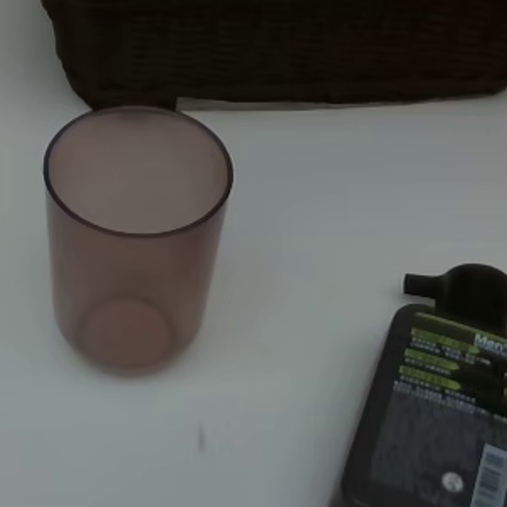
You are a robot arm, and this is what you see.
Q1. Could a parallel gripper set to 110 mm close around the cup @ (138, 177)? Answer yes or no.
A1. yes

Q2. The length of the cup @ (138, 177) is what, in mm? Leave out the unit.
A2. 109

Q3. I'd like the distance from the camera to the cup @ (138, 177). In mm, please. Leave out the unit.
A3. 412

